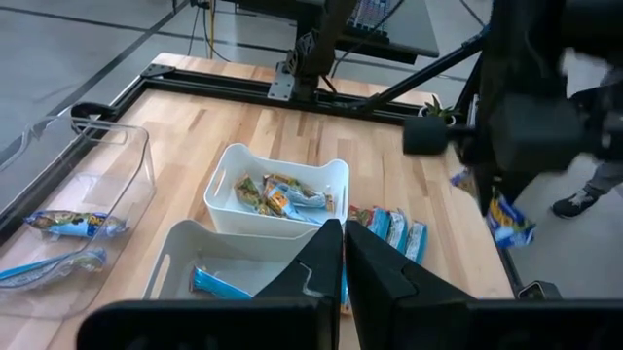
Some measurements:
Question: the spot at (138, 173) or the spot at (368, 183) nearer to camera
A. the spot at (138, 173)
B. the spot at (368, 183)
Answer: A. the spot at (138, 173)

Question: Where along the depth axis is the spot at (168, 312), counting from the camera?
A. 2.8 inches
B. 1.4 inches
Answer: B. 1.4 inches

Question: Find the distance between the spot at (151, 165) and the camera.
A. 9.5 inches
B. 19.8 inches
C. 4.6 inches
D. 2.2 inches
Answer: B. 19.8 inches

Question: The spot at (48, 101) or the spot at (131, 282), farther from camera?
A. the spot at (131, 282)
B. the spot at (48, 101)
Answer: B. the spot at (48, 101)

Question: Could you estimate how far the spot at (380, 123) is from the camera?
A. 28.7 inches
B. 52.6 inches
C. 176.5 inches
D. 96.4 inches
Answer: A. 28.7 inches

